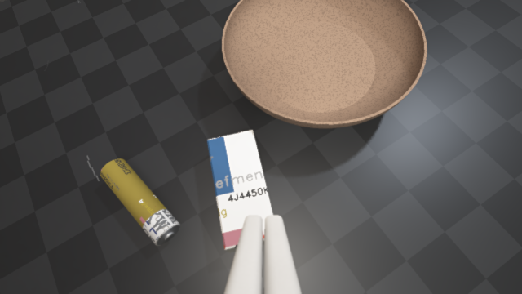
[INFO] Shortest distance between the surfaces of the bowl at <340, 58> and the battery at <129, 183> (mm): 69 mm
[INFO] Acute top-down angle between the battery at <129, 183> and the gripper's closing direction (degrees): 44°
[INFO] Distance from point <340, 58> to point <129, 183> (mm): 141 mm
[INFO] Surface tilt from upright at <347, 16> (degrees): 56°
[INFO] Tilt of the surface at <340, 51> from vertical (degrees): 90°
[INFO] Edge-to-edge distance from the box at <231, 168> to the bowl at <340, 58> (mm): 11 mm
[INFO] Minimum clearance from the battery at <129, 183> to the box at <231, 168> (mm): 21 mm
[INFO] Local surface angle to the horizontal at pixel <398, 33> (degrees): 49°
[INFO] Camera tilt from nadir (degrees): 25°
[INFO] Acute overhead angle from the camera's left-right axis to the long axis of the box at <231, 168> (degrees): 77°
